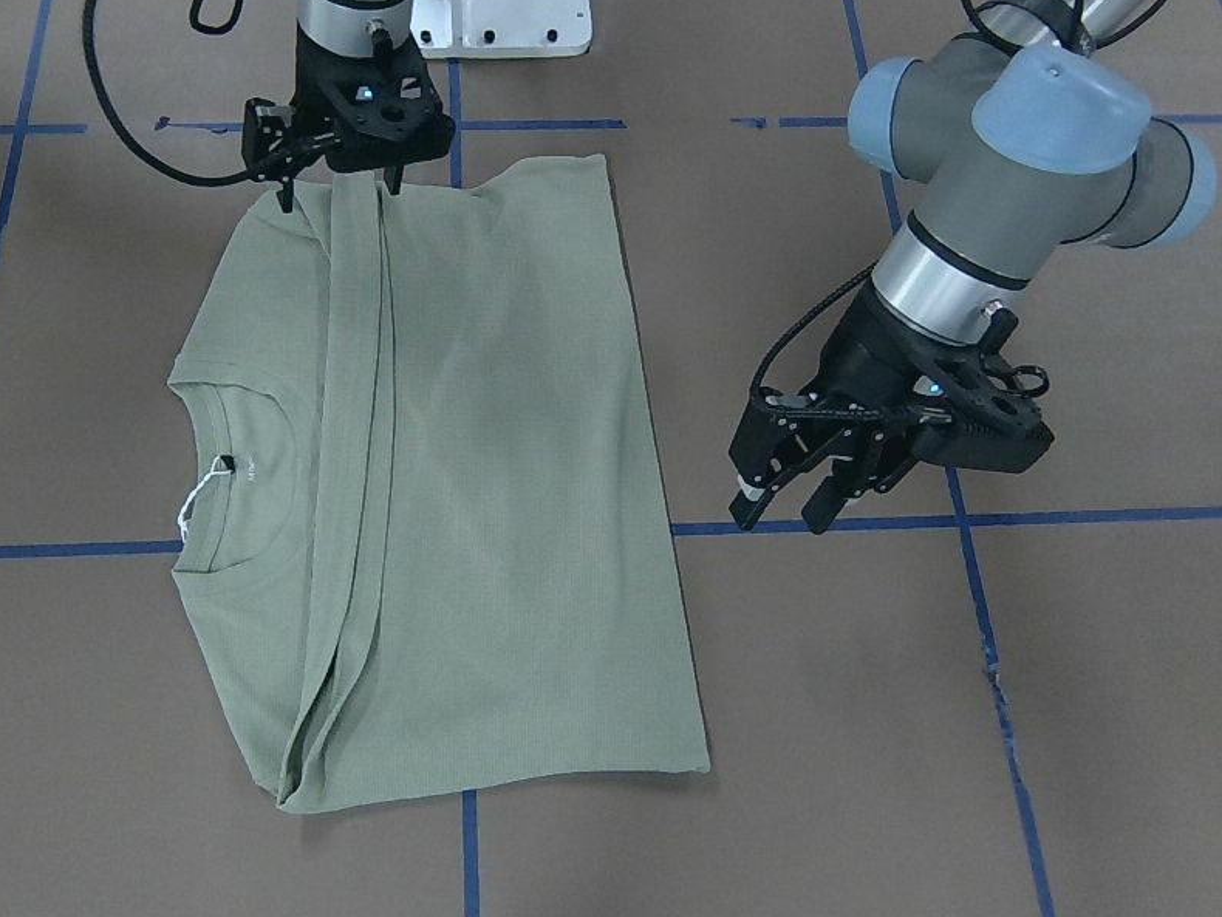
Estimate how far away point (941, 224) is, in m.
0.575
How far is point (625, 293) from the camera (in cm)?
91.2
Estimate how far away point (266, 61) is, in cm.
101.7
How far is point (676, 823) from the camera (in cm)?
75.3
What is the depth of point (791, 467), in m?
0.665
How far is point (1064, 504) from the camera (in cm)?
87.1
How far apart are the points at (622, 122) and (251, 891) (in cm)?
71.7
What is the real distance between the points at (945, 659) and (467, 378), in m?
0.431
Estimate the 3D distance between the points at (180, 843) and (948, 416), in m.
0.574
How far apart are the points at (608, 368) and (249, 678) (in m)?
0.367
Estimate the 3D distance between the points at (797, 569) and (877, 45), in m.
0.554
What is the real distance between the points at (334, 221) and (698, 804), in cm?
55.4
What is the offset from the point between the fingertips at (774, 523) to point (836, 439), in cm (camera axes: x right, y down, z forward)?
2.1, -6.0, -7.4
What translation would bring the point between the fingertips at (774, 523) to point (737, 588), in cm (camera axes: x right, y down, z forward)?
-0.5, 6.3, 10.4
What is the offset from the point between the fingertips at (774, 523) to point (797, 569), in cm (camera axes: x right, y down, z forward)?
4.4, 5.0, 11.4
